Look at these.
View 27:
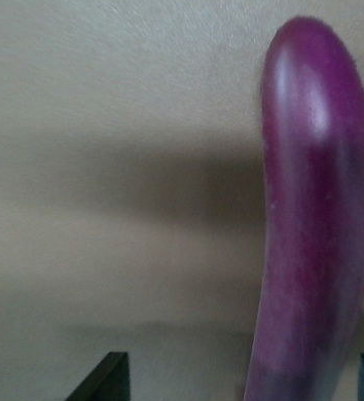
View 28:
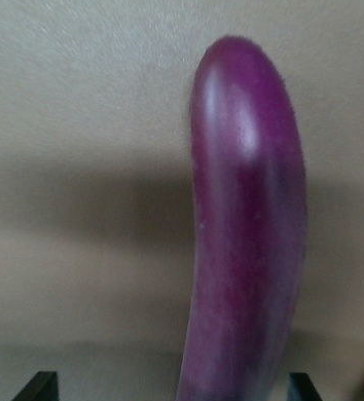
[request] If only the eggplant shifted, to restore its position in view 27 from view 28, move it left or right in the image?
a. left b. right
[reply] b
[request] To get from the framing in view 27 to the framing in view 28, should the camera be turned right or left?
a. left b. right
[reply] b
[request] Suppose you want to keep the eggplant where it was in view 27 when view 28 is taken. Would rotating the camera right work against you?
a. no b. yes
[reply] b
